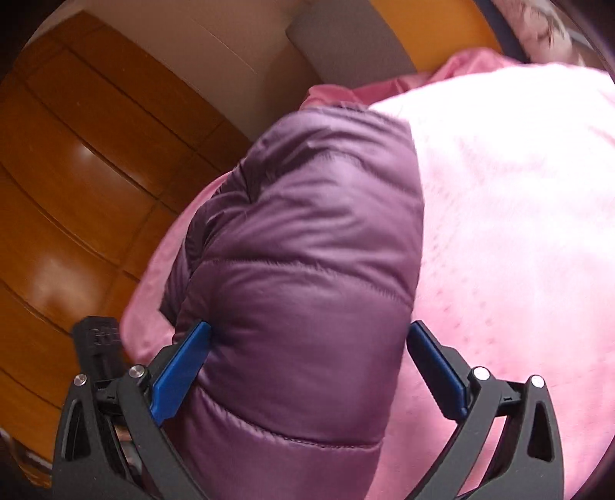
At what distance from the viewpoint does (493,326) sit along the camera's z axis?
0.317ft

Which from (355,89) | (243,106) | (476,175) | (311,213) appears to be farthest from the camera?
(243,106)

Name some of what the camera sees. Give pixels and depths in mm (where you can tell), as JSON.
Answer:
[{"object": "wooden floor", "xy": [77, 192]}, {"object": "sheet", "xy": [519, 231]}, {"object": "jacket", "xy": [307, 269], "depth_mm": 98}]

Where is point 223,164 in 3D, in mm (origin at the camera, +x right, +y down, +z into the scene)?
(-539, -599, 1361)

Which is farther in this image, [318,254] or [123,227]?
[123,227]

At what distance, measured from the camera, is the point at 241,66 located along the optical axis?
98.3 centimetres

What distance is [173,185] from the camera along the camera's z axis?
109.9 cm

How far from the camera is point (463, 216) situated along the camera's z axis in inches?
5.70

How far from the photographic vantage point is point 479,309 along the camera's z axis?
0.108 m

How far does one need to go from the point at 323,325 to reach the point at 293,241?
0.038m

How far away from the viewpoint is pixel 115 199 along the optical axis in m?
0.859

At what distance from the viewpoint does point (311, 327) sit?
0.089 m

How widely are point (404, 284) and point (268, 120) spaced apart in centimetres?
151.2

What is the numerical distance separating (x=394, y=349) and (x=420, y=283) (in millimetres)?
61

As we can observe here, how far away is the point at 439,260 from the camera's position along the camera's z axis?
0.465 ft

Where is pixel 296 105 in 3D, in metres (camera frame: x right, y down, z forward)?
(-0.064, -0.865, 1.142)

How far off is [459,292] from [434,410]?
2.79 inches

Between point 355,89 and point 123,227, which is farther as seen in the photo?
point 123,227
